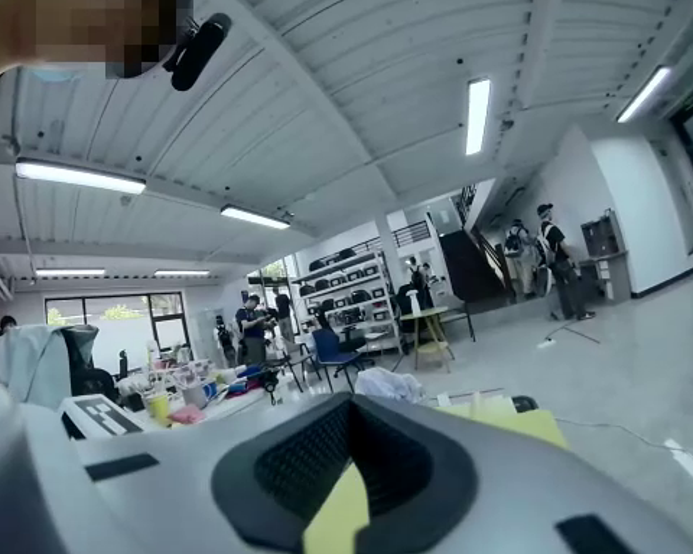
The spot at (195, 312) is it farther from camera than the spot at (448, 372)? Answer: Yes
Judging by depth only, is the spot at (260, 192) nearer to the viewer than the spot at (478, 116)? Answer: No
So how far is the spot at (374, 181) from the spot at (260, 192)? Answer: Approximately 1.75 m
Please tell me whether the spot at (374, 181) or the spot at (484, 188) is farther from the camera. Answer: The spot at (484, 188)
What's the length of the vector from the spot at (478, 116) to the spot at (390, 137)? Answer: Approximately 1.07 m
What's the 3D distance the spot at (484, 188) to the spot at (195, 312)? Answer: Approximately 7.08 m
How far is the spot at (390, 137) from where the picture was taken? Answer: Approximately 2.42 m
